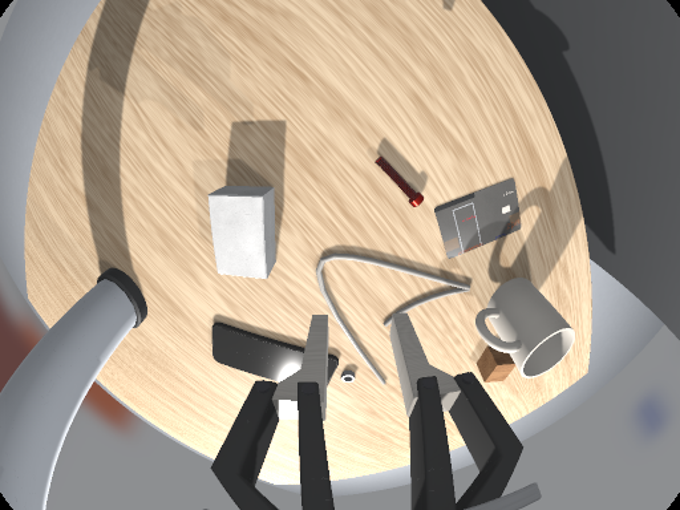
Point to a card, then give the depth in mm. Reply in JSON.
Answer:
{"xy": [478, 218], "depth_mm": 210}

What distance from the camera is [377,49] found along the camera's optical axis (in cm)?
15.3

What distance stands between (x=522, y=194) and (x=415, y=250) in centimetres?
12.1

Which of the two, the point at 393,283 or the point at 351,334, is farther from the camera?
the point at 351,334

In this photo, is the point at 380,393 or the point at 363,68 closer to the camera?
the point at 363,68

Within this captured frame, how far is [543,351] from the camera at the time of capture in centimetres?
20.3

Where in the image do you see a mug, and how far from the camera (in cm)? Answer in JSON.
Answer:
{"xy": [526, 327], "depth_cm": 18.6}

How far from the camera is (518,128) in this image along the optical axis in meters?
0.17

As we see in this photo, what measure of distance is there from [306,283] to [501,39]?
29.6 centimetres

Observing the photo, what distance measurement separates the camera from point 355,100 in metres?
0.17

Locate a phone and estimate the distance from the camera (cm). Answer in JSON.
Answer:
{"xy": [259, 353], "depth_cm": 28.5}

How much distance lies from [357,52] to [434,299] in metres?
0.23

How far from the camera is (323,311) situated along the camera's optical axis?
26.1cm

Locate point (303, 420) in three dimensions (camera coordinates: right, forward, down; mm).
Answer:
(-11, 63, 48)

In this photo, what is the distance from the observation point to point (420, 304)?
24.8 centimetres

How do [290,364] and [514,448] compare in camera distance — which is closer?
[514,448]

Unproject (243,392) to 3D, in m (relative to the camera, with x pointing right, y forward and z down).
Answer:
(-0.150, 0.343, 0.214)

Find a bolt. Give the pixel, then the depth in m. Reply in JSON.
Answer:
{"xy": [400, 182], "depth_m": 0.191}

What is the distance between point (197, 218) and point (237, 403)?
0.32 m

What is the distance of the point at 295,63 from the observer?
15.9 cm

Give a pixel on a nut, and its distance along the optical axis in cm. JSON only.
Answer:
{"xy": [348, 376], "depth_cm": 29.7}

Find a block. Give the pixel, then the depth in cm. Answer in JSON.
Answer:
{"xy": [243, 230], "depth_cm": 18.8}

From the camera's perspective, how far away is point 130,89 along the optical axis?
0.16 meters
